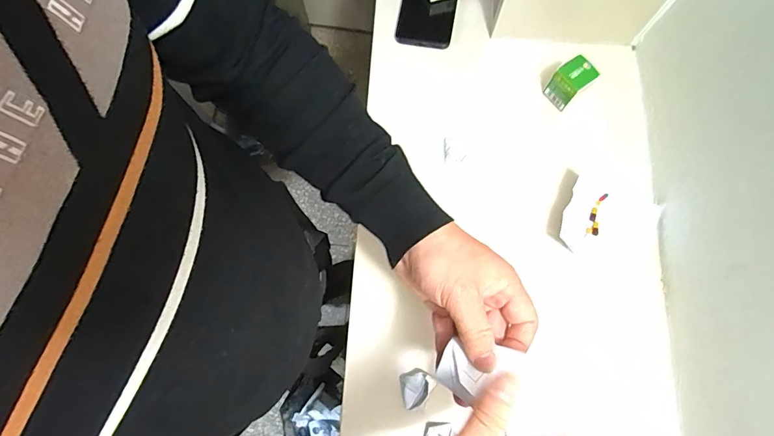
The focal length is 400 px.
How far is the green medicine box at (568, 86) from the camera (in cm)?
53.4
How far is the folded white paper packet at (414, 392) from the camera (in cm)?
45.0
